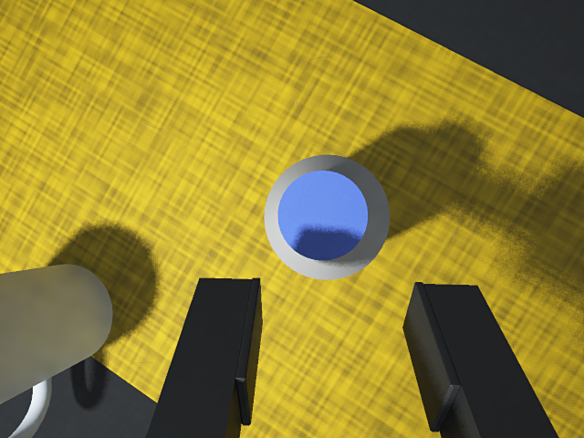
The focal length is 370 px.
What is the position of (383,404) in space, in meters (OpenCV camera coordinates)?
(0.055, 0.112, 0.223)

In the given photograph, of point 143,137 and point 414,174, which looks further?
point 143,137

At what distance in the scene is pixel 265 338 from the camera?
233mm

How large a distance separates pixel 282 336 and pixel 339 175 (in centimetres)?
14.2

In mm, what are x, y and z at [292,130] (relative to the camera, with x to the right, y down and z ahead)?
(0, -55, 232)

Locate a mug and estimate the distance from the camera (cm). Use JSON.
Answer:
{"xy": [47, 331], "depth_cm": 19.2}

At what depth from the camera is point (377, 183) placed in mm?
151

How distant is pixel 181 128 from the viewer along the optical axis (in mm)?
242

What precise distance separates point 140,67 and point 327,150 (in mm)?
136

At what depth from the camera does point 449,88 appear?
22.1 cm

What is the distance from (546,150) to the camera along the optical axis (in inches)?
8.40

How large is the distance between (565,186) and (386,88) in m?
0.117

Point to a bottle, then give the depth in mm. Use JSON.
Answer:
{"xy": [327, 217], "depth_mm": 123}

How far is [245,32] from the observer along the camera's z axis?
0.237 meters

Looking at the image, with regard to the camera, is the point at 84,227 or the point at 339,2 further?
the point at 84,227

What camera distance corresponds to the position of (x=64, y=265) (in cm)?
24.6

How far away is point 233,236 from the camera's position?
0.237m

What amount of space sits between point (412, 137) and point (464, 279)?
90 millimetres
